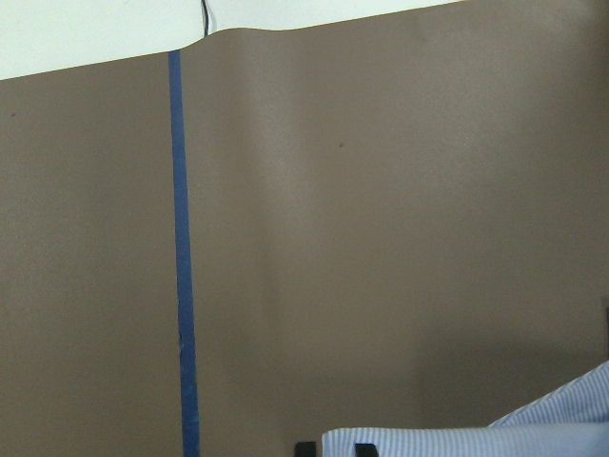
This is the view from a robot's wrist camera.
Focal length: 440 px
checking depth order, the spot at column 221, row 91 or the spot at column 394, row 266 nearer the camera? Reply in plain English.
Looks like the spot at column 394, row 266.
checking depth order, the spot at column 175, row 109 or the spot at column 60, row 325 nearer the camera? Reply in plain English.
Looks like the spot at column 60, row 325.
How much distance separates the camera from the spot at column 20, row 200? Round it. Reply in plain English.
About 13 inches from the camera.
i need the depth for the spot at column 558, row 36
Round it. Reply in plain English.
Roughly 13 inches.
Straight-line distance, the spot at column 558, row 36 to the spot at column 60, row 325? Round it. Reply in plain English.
About 16 inches, straight-line.
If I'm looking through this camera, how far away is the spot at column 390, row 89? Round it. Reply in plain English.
13 inches from the camera.
